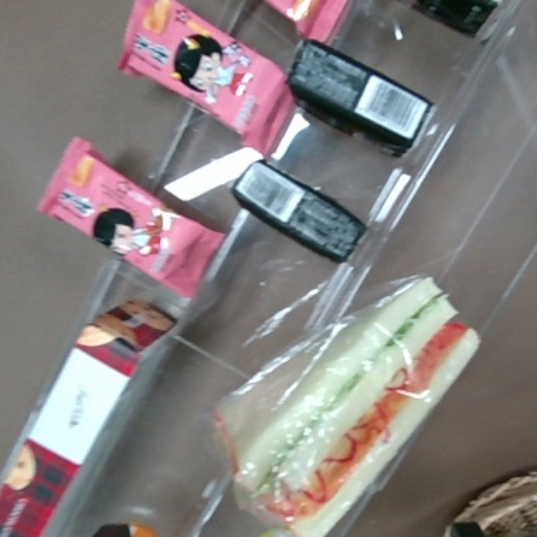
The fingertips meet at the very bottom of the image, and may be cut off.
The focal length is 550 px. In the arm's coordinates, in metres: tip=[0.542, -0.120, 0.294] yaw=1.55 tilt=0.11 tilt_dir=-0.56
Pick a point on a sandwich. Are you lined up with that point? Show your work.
Sandwich: at (353, 411)
Where the gripper would land: (316, 437)
Gap right in the picture ≈ 0.014 m
Gap up in the picture ≈ 0.004 m
Picture right, in the arm's axes = (cos(yaw), sin(yaw)) = (cos(1.55), sin(1.55)) = (0.021, 1.000)
Picture up, in the arm's axes = (-sin(yaw), cos(yaw)) = (-1.000, 0.021)
Move = gap right × picture right + gap up × picture up = 0.014 × (0.021, 1.000) + 0.004 × (-1.000, 0.021) = (-0.004, 0.014) m
Target = tip + move = (0.542, -0.120) + (-0.004, 0.014) = (0.538, -0.106) m
Distance to move = √((-0.004)² + 0.014²) = 0.015 m
Lined up (within 0.02 m)? 0.015 < 0.02, so yes
